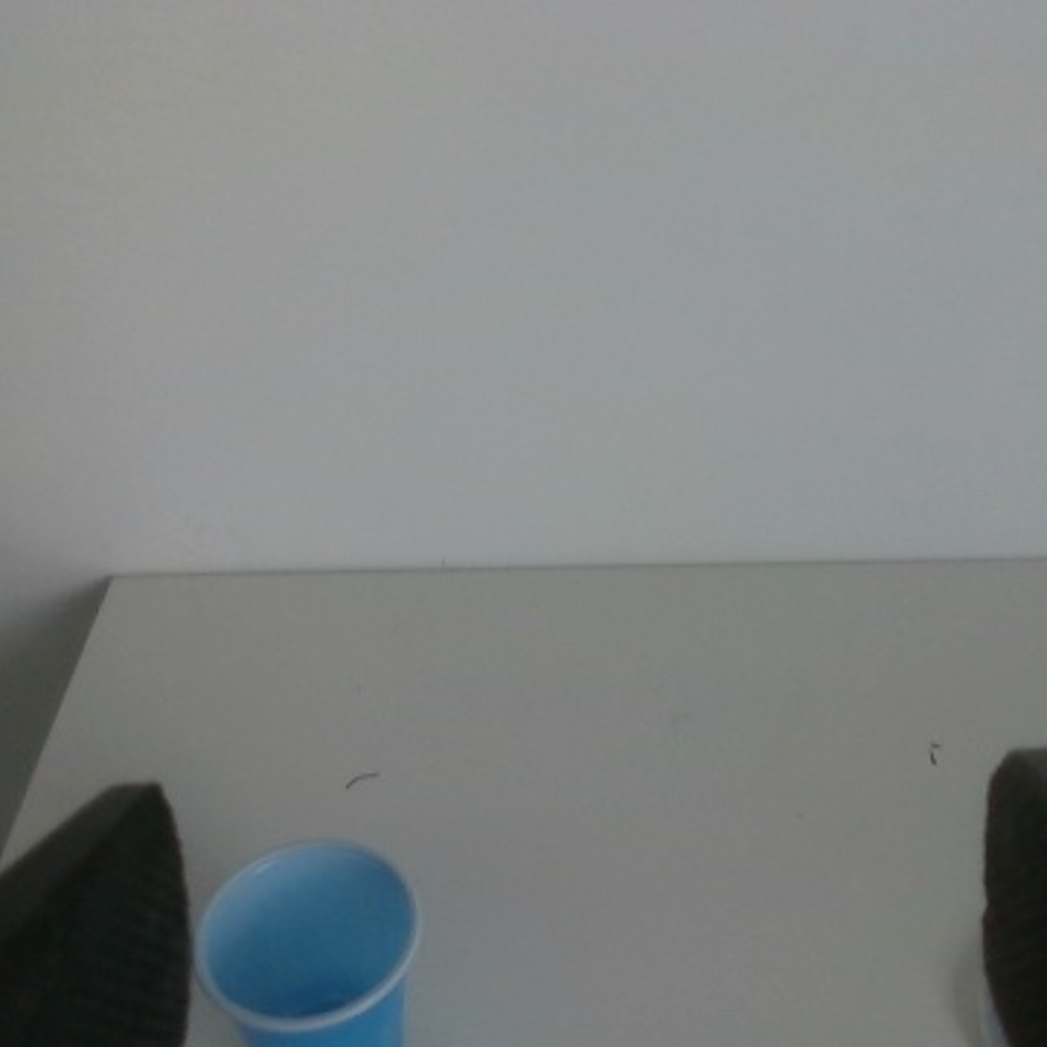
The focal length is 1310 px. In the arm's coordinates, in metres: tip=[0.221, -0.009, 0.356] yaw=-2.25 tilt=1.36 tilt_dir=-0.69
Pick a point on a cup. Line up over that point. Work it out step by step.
Cup: at (303, 946)
Going straight down, the gripper lands: below the picture
Offset right in the picture ≈ -0.088 m
Offset up in the picture ≈ 0.222 m
Picture right, in the arm's axes = (cos(yaw), sin(yaw)) = (cos(-2.25), sin(-2.25)) = (-0.628, -0.778)
Picture up, in the arm's axes = (-sin(yaw), cos(yaw)) = (0.778, -0.628)
Move = offset right × picture right + offset up × picture up = -0.088 × (-0.628, -0.778) + 0.222 × (0.778, -0.628) = (0.228, -0.071) m
New position = tip + move = (0.221, -0.009) + (0.228, -0.071) = (0.449, -0.080) m
Length of the move = √(0.228² + (-0.071)²) = 0.239 m
Lined up already (within 0.02 m)? 0.239 ≥ 0.02, so no
